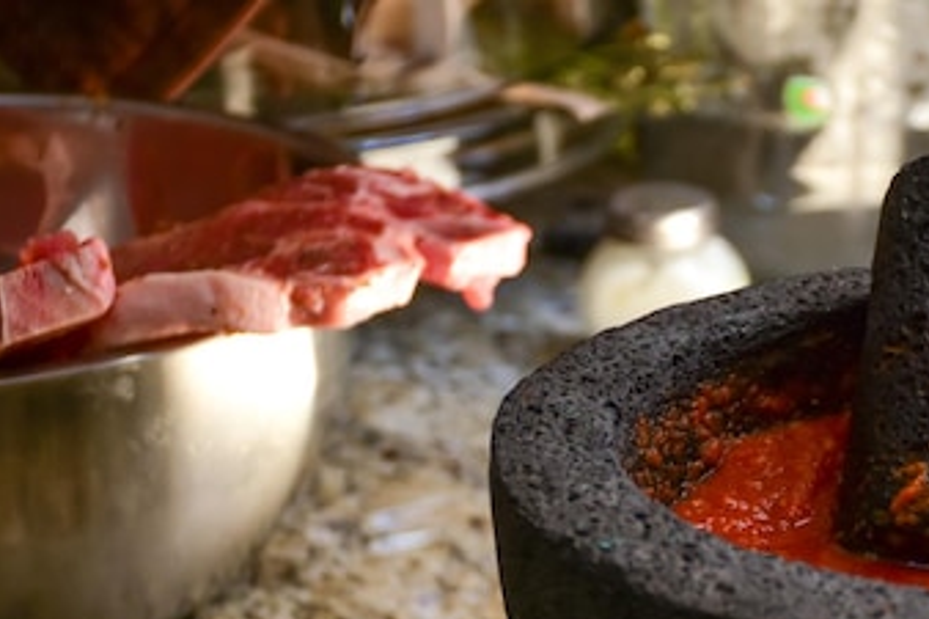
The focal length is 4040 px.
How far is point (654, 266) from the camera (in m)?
1.130
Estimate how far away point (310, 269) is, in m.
0.955
